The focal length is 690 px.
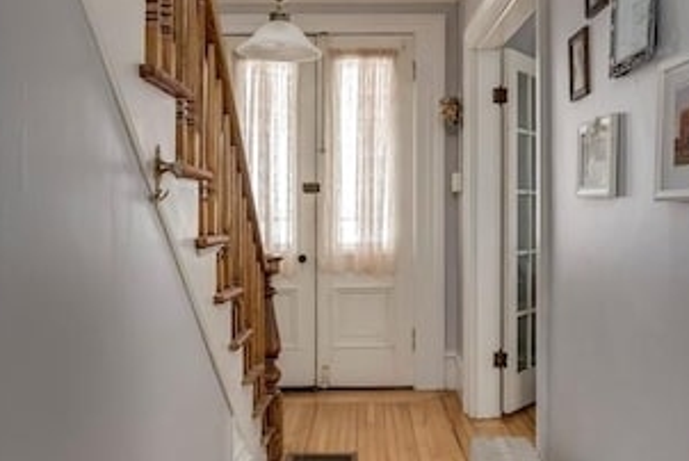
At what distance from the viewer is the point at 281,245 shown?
4.60 meters

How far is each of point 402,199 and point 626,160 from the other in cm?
296

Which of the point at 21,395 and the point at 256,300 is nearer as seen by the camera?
the point at 21,395

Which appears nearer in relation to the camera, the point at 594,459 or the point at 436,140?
the point at 594,459

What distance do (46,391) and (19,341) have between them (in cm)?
13

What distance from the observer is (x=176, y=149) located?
1781 mm

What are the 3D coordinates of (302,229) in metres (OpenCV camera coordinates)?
(-0.29, -0.01, 4.61)

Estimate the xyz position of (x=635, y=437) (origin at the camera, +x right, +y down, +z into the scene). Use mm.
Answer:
(657, 467, 1601)

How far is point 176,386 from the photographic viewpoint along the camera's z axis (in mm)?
1773

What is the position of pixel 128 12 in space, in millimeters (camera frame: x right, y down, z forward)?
(-445, -449, 1404)

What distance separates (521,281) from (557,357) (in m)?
2.07

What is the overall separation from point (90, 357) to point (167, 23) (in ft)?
2.76

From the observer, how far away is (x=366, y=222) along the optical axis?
459cm

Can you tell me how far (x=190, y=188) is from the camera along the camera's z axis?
193 cm

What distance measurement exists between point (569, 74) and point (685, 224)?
0.87 metres

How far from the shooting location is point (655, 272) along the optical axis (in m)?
1.50

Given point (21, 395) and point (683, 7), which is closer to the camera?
point (21, 395)

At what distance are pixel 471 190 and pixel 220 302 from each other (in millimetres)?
2232

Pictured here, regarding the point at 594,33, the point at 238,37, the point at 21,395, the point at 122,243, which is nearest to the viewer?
the point at 21,395

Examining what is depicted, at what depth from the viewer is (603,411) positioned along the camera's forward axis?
1.82 metres

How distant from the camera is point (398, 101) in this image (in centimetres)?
459

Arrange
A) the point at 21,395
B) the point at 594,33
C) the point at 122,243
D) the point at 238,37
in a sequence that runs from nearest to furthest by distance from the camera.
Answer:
the point at 21,395
the point at 122,243
the point at 594,33
the point at 238,37

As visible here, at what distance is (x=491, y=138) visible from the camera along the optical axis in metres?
4.11
